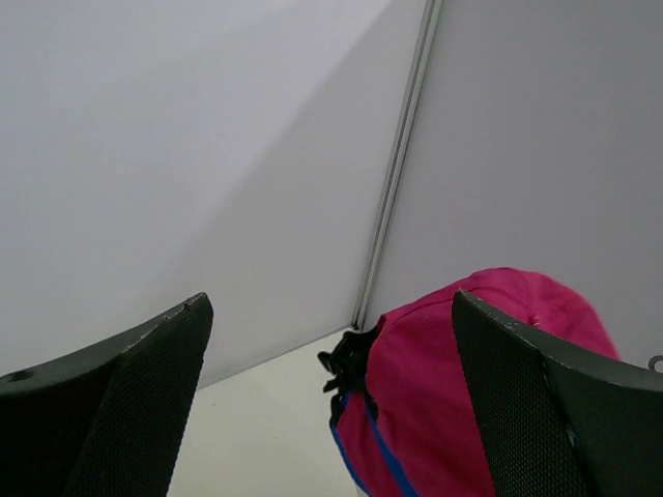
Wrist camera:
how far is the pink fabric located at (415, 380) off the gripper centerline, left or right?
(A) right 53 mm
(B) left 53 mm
(A)
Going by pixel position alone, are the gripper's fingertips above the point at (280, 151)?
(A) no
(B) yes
(A)
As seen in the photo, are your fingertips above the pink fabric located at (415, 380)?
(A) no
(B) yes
(B)
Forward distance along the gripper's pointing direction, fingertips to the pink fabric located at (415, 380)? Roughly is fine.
18 mm.
